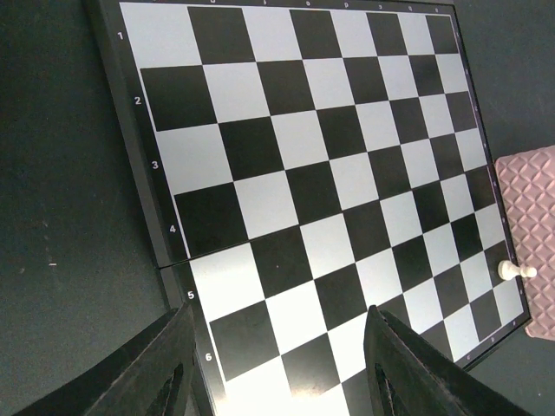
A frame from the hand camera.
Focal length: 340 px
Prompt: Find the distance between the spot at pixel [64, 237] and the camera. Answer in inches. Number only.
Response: 6.1

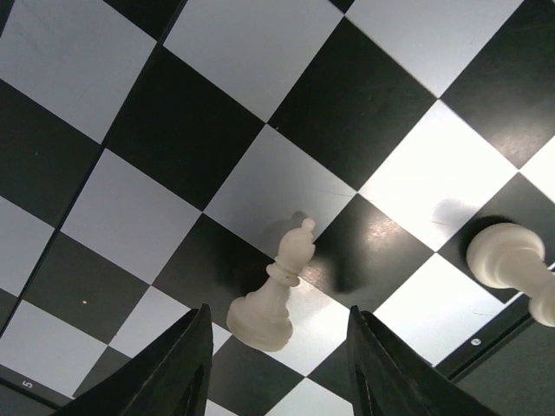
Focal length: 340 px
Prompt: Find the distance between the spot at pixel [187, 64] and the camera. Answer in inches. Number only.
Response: 3.3

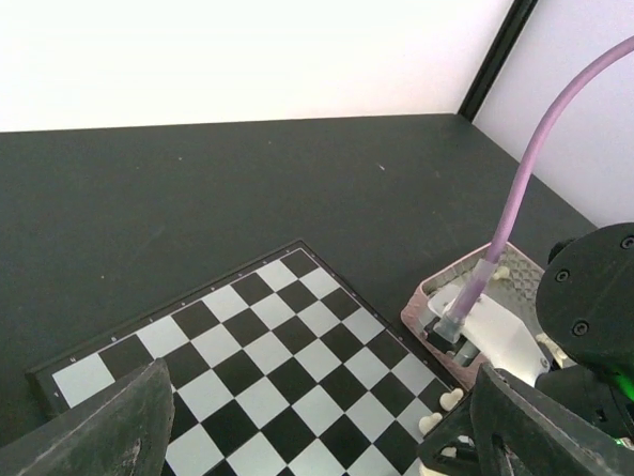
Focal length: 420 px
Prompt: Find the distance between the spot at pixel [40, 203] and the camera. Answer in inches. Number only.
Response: 17.5

